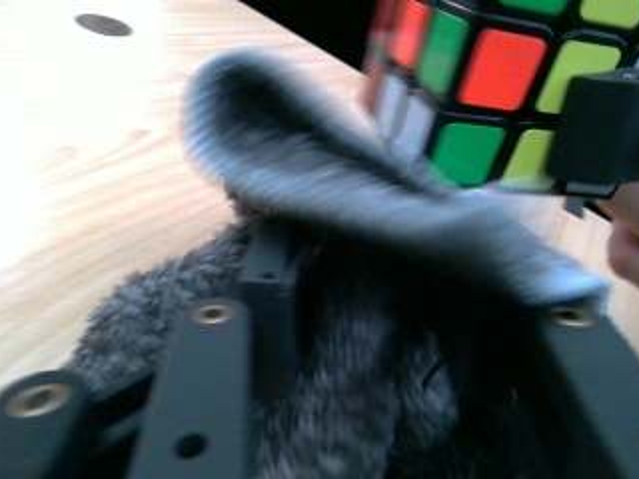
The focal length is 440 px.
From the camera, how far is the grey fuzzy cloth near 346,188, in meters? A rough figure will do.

It's about 0.09 meters away.

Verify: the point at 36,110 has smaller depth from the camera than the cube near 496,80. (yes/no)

no

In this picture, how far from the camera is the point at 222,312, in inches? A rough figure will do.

Its depth is about 3 inches.

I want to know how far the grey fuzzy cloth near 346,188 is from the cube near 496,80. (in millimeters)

That's roughly 43 millimeters.

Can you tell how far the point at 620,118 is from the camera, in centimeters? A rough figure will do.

9 centimeters from the camera.

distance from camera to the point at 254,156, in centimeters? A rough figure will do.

Maybe 10 centimeters.

